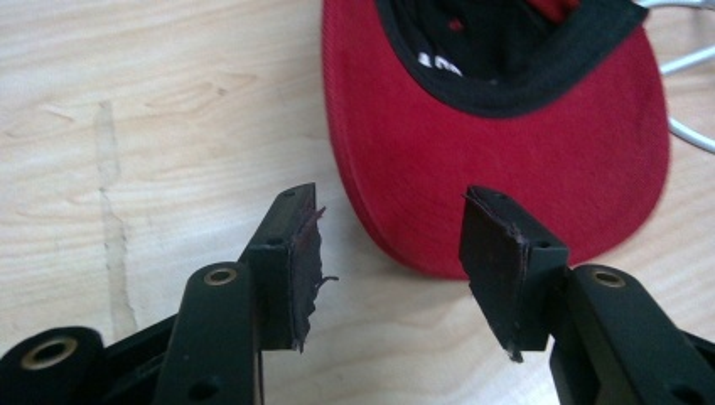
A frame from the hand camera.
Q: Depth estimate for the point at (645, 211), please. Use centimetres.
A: Close to 17.2 centimetres.
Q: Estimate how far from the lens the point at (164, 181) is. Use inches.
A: Maybe 7.0 inches.
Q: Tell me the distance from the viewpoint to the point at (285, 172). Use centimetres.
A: Somewhere near 18.3 centimetres.
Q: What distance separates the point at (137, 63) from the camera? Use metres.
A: Approximately 0.212 metres.
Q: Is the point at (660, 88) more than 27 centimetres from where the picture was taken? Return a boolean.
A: false
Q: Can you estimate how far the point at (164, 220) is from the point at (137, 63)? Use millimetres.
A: That's roughly 107 millimetres.
